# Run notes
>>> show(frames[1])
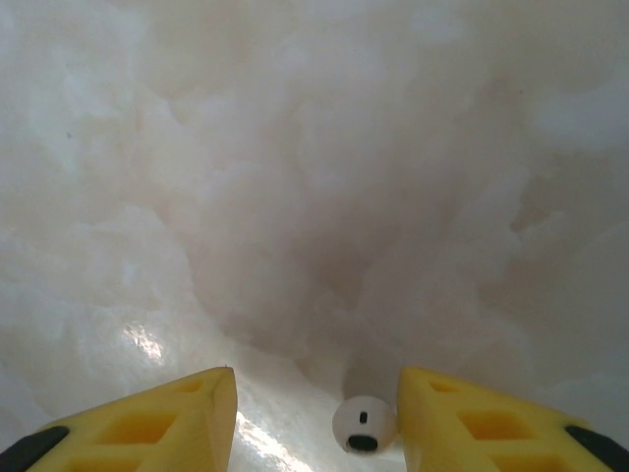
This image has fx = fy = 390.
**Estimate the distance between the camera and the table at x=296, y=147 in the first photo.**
Roughly 9.9 centimetres.

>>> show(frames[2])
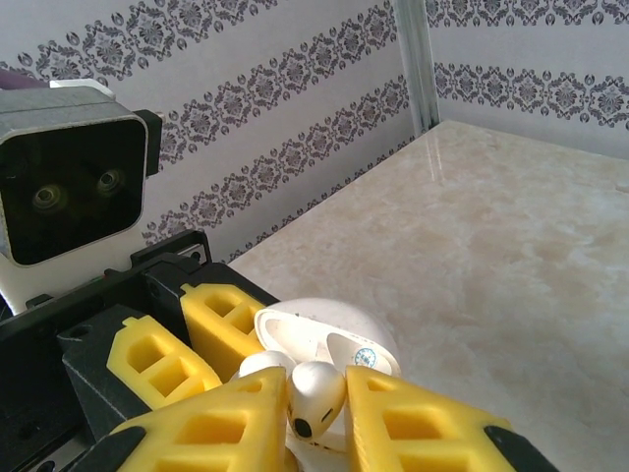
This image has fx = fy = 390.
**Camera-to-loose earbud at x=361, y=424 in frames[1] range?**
Roughly 8.7 centimetres.

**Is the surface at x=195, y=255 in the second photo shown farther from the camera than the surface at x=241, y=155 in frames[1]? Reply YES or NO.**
YES.

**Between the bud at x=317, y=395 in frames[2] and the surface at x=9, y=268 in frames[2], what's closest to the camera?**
The bud at x=317, y=395 in frames[2].

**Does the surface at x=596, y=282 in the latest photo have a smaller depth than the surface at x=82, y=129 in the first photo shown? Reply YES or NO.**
NO.

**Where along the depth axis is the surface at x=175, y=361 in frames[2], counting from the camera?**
Roughly 11.1 centimetres.

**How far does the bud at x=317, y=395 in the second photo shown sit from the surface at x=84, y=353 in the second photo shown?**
Roughly 7.1 centimetres.

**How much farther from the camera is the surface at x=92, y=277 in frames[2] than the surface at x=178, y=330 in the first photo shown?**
3.3 centimetres.

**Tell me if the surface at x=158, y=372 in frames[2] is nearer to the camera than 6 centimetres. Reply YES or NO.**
NO.

